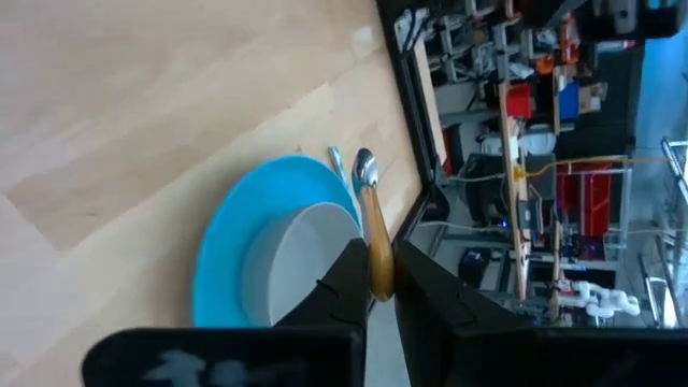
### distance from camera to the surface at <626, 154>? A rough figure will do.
About 383 centimetres from the camera.

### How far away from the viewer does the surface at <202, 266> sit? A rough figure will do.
The surface at <202, 266> sits about 27 centimetres away.

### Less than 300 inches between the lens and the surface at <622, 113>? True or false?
true

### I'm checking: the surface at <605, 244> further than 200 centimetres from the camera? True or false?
true

